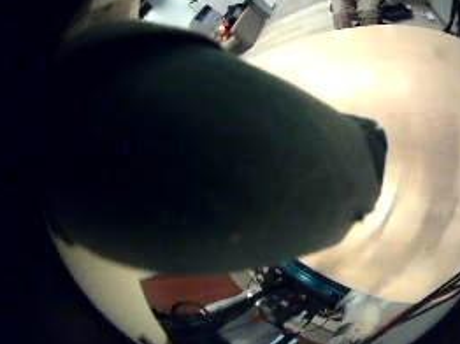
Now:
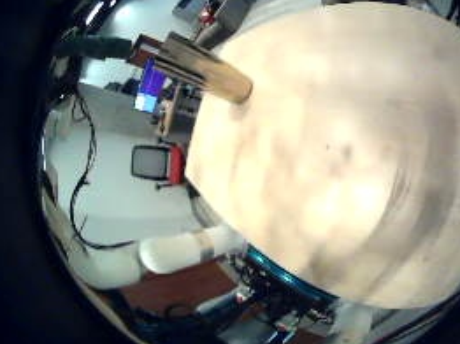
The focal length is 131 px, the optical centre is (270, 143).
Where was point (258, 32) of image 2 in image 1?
[280, 52]
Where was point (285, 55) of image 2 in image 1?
[305, 75]
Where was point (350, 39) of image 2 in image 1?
[360, 62]
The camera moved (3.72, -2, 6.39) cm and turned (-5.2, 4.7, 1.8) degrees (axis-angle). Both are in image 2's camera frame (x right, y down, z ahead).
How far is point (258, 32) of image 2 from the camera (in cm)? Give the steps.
In image 1: (280, 52)
Lens distortion: too large to triangulate
Depth by eye ≈ 45.3 cm
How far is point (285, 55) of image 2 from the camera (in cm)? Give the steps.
In image 1: (305, 75)
Lens distortion: too large to triangulate
Depth by eye ≈ 34.5 cm
